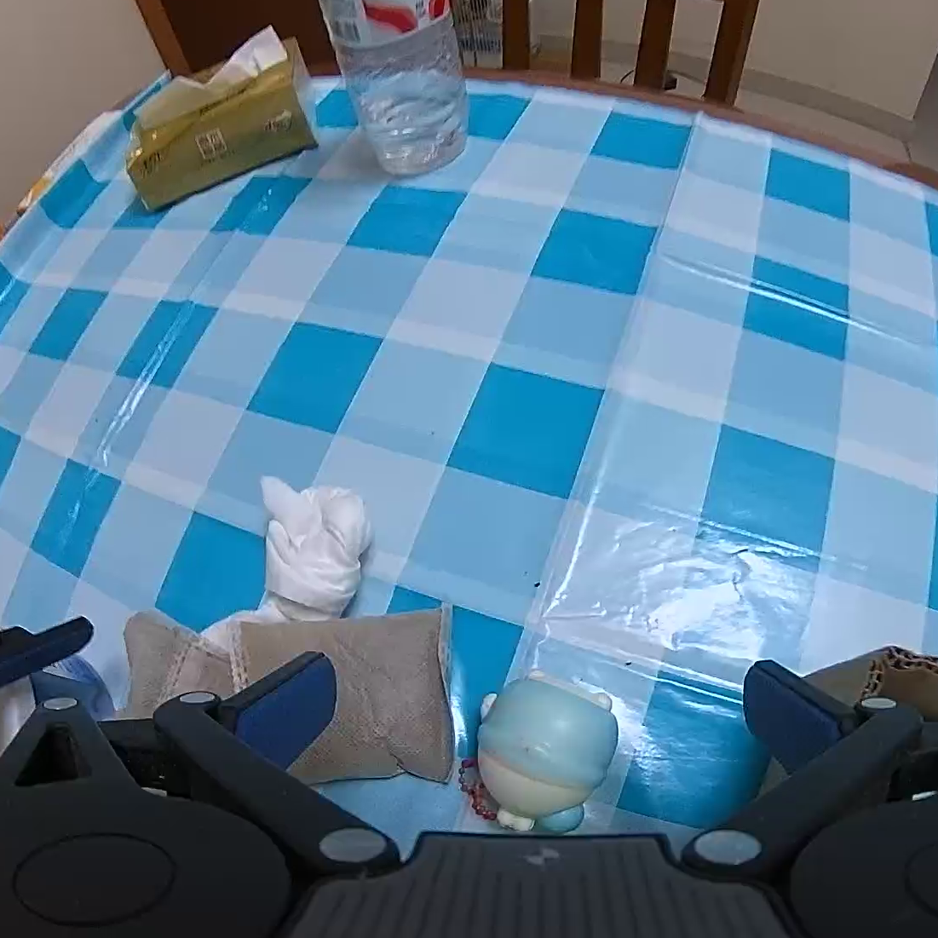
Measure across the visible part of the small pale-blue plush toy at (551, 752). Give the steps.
Physical span ≈ 4.2 cm
Endpoints: (478, 747), (612, 757)
Apparent span = √((612 − 478)² + (757 − 747)²) = 134 px
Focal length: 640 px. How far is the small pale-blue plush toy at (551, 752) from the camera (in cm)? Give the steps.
Distance = focal length × physical span ÷ apparent span = 640 × 4.2 ÷ 134 = 20.1 cm
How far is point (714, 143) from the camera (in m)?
0.337
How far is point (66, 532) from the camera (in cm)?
26.0
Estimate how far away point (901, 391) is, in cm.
26.9
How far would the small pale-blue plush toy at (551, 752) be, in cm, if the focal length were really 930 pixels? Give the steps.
Distance = focal length × physical span ÷ apparent span = 930 × 4.2 ÷ 134 = 29.1 cm
